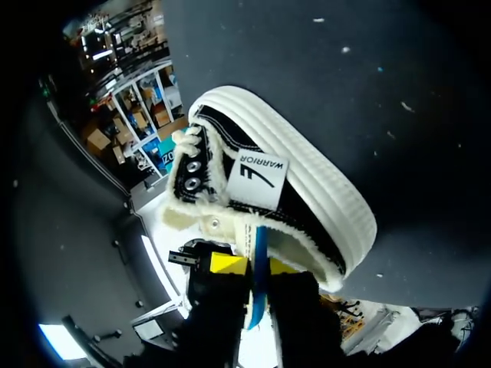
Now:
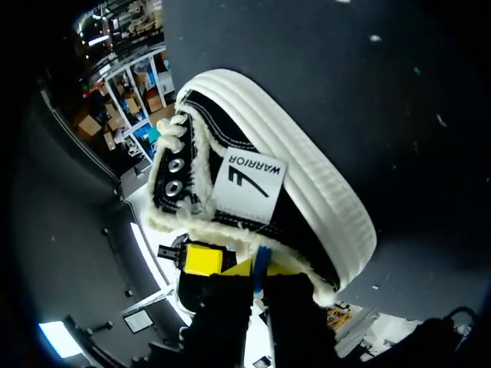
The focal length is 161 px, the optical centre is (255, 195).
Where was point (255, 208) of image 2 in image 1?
[263, 197]
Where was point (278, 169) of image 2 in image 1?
[281, 165]
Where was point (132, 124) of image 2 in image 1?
[140, 138]
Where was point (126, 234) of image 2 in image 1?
[137, 246]
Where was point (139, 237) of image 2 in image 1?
[149, 249]
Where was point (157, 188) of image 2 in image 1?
[177, 184]
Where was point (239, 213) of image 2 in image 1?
[250, 202]
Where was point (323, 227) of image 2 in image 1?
[324, 211]
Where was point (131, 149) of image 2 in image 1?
[140, 163]
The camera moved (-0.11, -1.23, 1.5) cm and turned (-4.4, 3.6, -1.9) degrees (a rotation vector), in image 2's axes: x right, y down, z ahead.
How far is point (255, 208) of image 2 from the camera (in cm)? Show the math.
In image 1: (263, 197)
Lens distortion: small
Without the rotation = (263, 197) rotated by (4.4, -3.6, 1.9) degrees = (253, 185)
Disparity in y = 185 - 208 = -23 px
Pixels from centre = 185 - 195 = -10 px
Depth = (focal length · move down - pixels from centre · move ahead) / disparity = (161 · (-1.23) - (-10) · 1.5) / (-23) = (-198.03 - (-15)) / (-23) = -183.03 / (-23) = 8.0 cm
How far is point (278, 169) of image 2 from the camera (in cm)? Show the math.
In image 1: (281, 165)
Lens distortion: small
Without the rotation = (281, 165) rotated by (4.4, -3.6, 1.9) degrees = (272, 153)
Disparity in y = 153 - 169 = -16 px
Pixels from centre = 153 - 195 = -42 px
Depth = (focal length · move down - pixels from centre · move ahead) / disparity = (161 · (-1.23) - (-42) · 1.5) / (-16) = (-198.03 - (-63)) / (-16) = -135.03 / (-16) = 8.4 cm
